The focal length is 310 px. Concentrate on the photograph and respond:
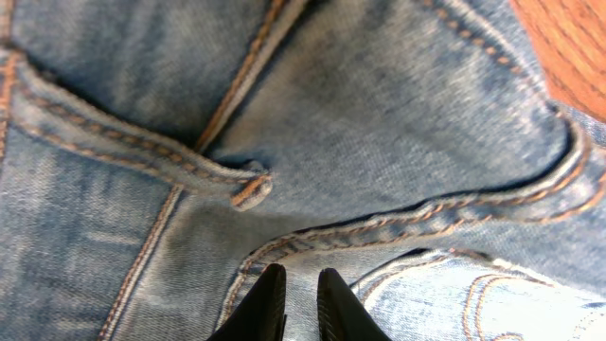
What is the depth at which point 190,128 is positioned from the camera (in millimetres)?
124

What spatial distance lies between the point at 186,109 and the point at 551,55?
155 mm

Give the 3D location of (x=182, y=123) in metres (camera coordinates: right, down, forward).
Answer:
(-0.049, -0.019, 0.123)

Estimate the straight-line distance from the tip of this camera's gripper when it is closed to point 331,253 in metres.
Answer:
0.049

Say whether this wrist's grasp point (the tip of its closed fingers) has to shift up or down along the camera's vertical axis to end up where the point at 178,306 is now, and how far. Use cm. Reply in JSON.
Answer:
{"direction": "down", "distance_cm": 2.7}

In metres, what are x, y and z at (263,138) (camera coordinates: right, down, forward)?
(-0.017, -0.014, 0.128)

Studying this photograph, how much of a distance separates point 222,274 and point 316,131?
0.076 m

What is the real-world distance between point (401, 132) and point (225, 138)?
0.074 metres

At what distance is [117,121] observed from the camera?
0.386ft

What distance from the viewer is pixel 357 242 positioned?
0.142 metres

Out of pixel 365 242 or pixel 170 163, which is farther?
pixel 365 242

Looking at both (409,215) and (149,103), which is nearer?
(149,103)

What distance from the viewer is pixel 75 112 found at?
11.4cm

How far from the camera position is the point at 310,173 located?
131 mm

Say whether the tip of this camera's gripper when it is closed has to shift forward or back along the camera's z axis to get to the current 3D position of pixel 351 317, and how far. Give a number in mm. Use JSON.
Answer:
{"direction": "back", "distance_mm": 33}

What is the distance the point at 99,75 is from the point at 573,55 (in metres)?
0.195

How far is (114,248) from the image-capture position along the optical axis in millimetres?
128

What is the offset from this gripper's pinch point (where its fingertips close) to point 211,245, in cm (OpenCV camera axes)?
(-4.0, -0.1, 4.0)

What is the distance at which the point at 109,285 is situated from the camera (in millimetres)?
131

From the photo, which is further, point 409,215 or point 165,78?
point 409,215

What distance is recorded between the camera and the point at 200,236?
5.27 inches

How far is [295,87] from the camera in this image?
0.124 m

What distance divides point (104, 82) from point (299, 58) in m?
0.074

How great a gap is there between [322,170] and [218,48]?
63 millimetres

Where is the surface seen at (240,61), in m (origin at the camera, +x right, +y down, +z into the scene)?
(-0.025, -0.042, 0.118)
